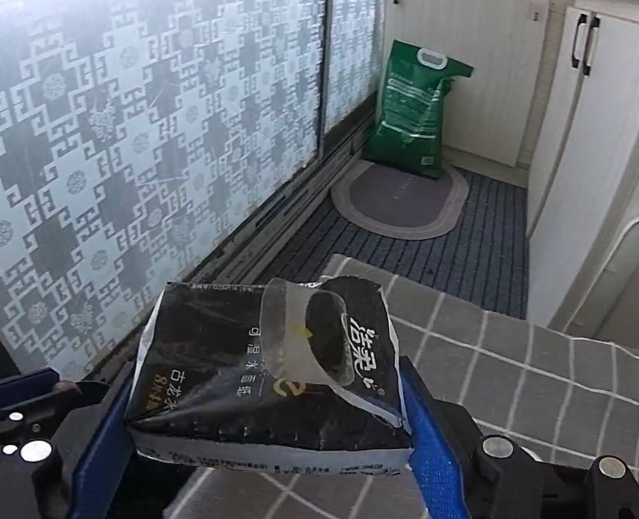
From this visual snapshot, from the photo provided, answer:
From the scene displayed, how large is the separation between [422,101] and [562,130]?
50.0cm

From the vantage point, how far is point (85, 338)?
510 millimetres

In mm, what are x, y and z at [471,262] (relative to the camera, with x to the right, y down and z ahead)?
(385, 10, 1026)

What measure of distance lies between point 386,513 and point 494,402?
0.090m

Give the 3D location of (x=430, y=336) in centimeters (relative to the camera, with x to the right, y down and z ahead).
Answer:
(6.6, 4.5, 24.1)

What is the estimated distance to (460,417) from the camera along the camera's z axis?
89mm

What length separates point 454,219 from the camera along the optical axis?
1.171 metres

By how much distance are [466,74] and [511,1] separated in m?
0.296

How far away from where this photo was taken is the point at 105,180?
46.0 centimetres

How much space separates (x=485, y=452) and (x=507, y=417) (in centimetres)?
16.2

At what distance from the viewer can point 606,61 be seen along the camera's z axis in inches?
22.86

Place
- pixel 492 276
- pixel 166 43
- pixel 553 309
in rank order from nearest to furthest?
pixel 166 43
pixel 553 309
pixel 492 276

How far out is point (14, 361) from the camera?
392 mm

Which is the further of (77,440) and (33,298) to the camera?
(33,298)

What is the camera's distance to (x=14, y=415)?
162mm

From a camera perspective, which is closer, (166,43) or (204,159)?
(166,43)

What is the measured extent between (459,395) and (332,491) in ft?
0.301

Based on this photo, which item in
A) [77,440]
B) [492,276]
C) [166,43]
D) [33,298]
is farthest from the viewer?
[492,276]

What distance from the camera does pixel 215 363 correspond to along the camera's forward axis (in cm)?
10.5

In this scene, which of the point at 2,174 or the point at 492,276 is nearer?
the point at 2,174

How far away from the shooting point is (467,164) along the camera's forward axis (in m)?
1.414

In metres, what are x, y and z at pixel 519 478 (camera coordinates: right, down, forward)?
(0.039, 0.041, 0.066)

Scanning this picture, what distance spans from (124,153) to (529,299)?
82.7cm
